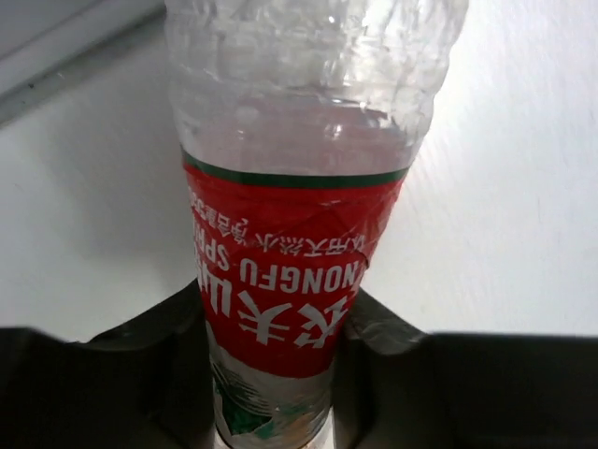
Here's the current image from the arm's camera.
Query: How far away from the fingertips is the red-labelled bottle at 280,271? In centimeters, please. Leave out the unit.
Result: 7.1
